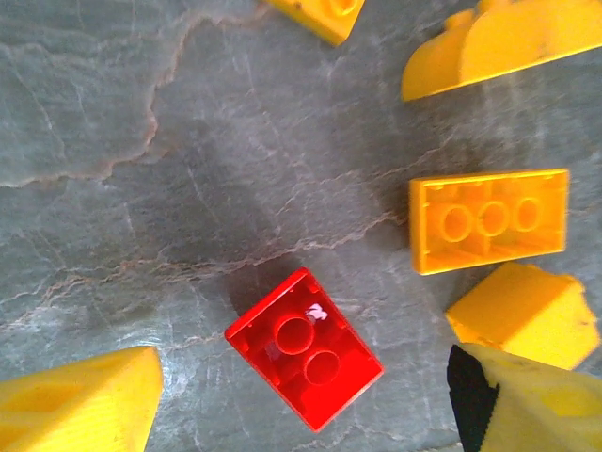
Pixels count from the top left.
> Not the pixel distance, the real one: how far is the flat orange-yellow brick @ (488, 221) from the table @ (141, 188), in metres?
That's roughly 0.12 metres.
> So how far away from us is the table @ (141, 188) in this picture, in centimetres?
12 centimetres.
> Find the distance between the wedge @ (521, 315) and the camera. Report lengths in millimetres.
Its depth is about 134 millimetres.
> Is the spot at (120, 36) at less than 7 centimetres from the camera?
No.
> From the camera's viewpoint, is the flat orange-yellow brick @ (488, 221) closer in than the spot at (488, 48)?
No.
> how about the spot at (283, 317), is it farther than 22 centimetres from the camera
No.
